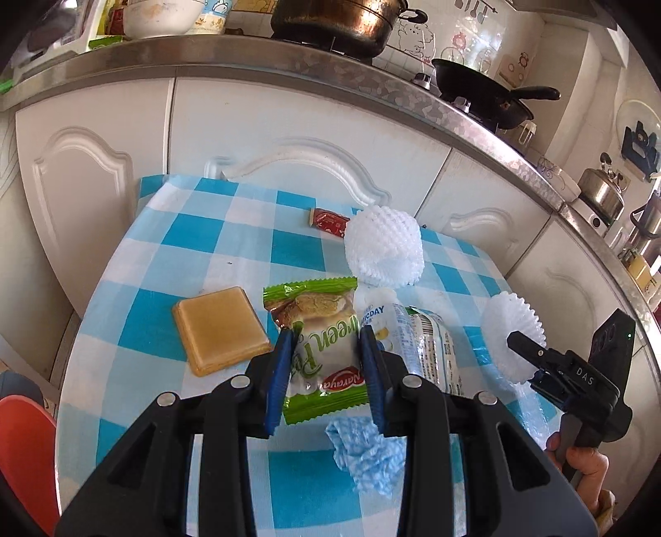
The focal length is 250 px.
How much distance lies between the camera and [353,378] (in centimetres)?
10.9

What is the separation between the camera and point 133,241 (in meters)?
0.20

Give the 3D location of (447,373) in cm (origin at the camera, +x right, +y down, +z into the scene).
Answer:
(10.7, 9.2, 19.4)

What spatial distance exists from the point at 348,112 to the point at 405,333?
0.897ft

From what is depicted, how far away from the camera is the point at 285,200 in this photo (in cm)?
33.4

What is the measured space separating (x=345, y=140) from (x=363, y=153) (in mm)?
33

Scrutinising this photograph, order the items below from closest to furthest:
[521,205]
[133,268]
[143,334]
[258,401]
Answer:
[258,401]
[143,334]
[133,268]
[521,205]

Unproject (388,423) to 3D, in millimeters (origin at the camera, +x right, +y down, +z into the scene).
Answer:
(19, 47, 65)

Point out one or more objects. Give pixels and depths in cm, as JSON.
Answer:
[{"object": "green snack packet", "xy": [320, 351], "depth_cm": 11.2}, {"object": "checked tablecloth", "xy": [198, 244], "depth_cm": 22.4}]

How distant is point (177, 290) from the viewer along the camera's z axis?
181 millimetres

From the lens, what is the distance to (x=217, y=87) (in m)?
0.23

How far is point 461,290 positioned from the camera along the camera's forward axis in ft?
1.07

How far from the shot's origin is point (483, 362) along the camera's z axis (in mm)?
238

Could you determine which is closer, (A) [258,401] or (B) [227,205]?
(A) [258,401]

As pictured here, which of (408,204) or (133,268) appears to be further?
(408,204)

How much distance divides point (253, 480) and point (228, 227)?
0.771 feet

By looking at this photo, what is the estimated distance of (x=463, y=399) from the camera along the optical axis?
0.07 metres

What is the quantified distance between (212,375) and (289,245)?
0.16 metres
